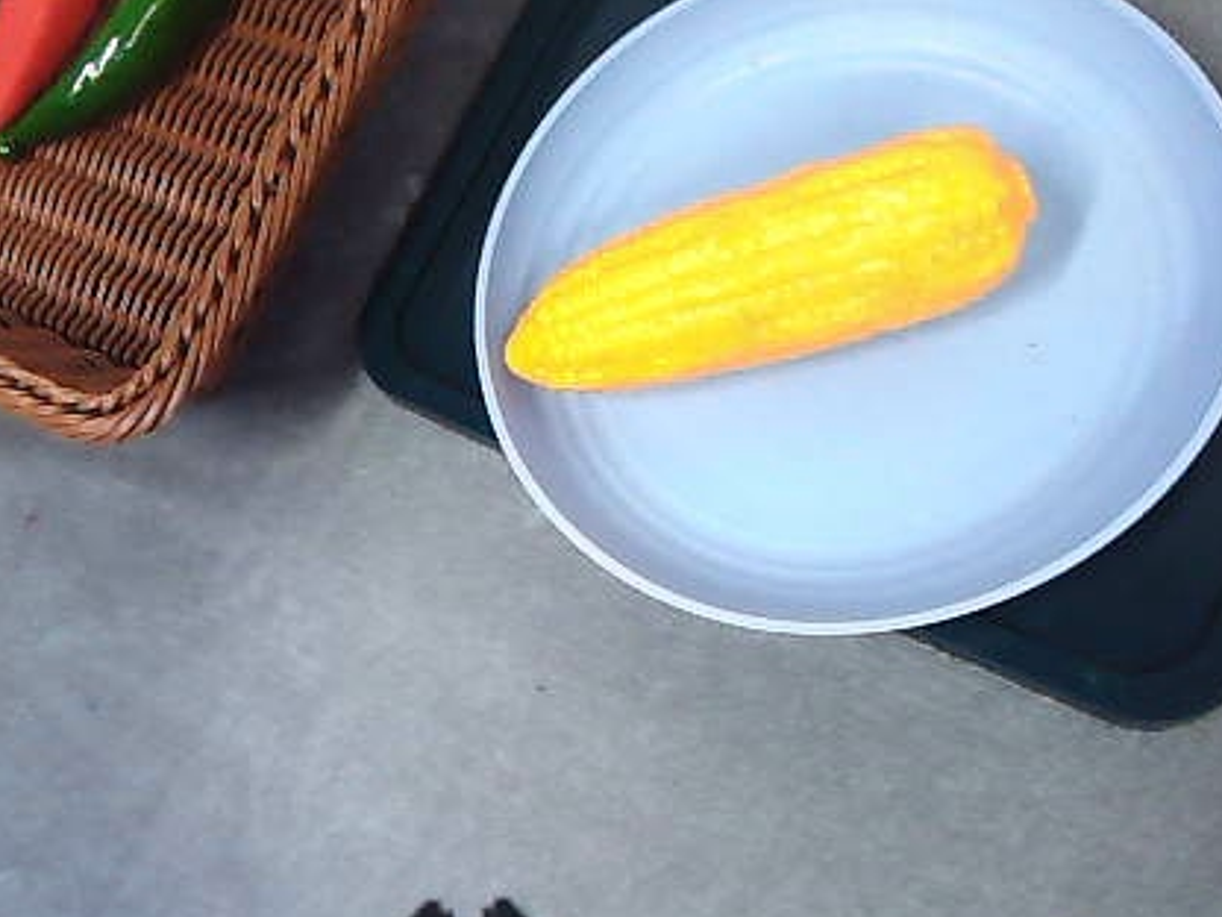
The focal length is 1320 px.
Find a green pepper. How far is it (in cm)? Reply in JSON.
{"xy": [151, 24], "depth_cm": 43.2}
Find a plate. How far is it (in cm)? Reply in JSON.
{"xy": [879, 483], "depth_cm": 35.6}
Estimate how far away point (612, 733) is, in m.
0.370
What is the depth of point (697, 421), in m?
0.375
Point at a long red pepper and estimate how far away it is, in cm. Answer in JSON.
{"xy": [48, 10], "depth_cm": 43.8}
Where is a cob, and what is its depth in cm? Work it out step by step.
Location: (776, 257)
Edges: (507, 355), (1031, 191)
Size in pixels = √((1031 - 507)² + (355 - 191)²) = 549 px
True size ≈ 13.7 cm
Distance from the camera = focal length × true size / size in pixels = 1320 × 13.7 / 549 = 32.9 cm
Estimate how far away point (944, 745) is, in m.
0.343
